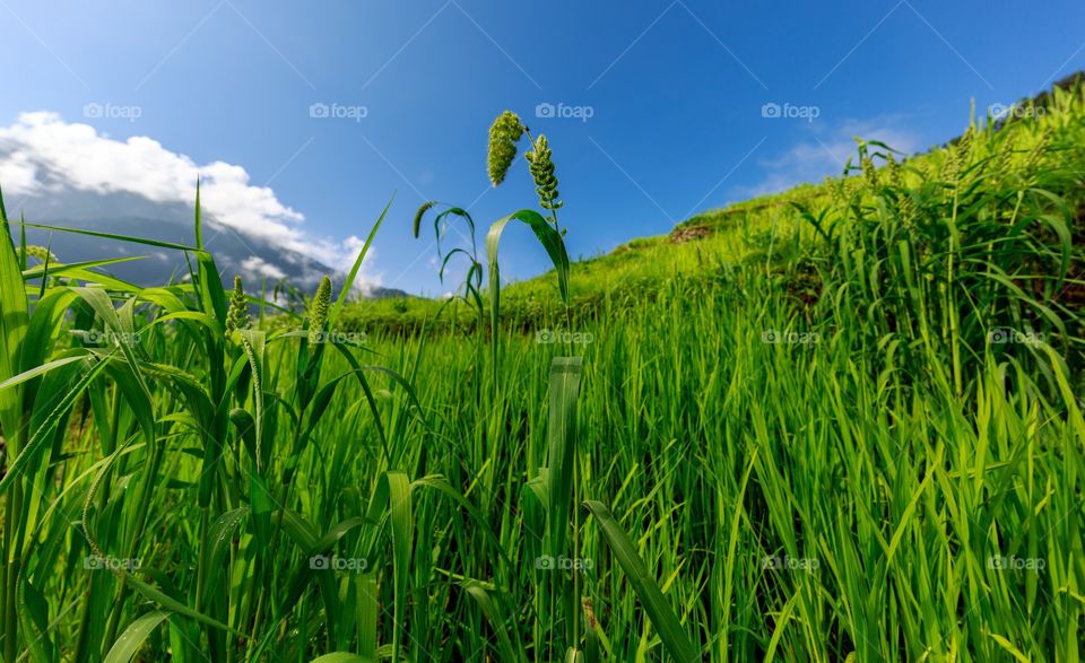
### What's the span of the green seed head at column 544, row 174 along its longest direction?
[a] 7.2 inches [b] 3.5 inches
b

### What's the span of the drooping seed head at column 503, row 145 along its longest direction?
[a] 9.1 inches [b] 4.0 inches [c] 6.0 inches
b

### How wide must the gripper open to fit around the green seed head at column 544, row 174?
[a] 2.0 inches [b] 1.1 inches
b

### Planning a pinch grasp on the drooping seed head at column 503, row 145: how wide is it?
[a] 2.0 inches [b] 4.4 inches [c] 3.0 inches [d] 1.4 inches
d

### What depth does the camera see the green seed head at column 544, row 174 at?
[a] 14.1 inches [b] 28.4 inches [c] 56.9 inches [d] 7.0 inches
b

